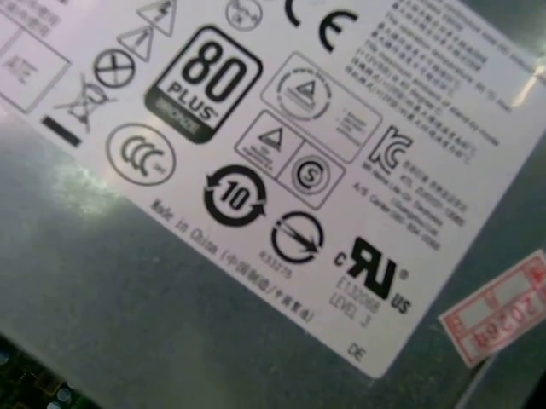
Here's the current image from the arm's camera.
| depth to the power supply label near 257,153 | 0.038 metres |
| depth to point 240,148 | 0.038 metres |
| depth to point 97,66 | 0.037 metres |
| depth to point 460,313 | 0.038 metres |
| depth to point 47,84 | 0.036 metres |
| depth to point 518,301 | 0.039 metres |
